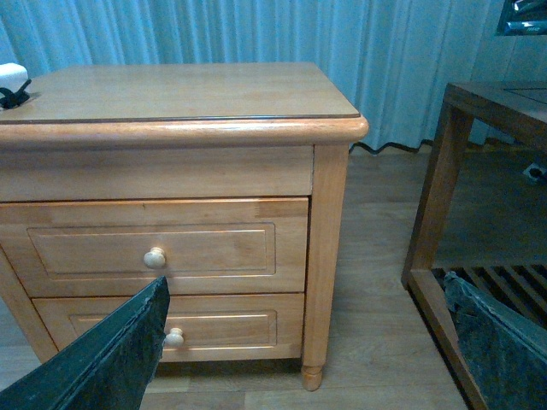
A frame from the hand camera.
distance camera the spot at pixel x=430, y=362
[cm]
about 65.0 centimetres
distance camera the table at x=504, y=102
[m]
about 0.482 metres
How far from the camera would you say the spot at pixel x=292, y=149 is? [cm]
about 34.8 centimetres
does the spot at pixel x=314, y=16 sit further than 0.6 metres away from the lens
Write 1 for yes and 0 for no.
1
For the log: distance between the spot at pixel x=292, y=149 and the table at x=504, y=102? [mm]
about 350 millimetres
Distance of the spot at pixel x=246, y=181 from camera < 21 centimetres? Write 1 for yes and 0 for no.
0
